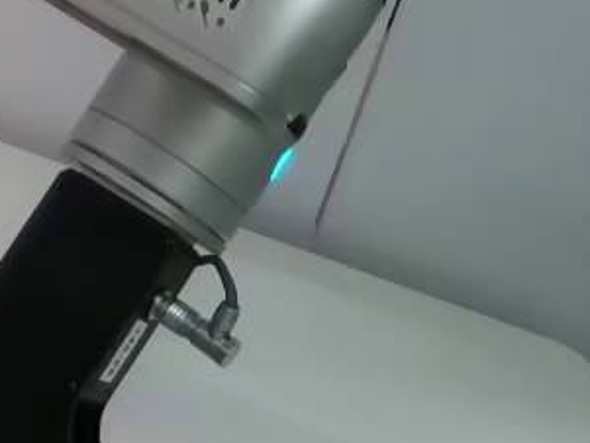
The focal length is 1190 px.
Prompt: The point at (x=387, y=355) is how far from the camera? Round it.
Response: I'd say 66 cm.

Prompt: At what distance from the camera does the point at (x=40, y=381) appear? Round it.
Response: About 29 cm.

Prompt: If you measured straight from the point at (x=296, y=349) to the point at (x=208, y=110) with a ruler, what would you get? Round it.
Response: Around 36 cm.

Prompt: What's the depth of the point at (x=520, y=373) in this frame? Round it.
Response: Its depth is about 70 cm.

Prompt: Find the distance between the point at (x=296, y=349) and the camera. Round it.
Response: 63 cm.

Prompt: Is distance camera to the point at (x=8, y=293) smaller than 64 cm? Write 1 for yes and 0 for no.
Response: 1

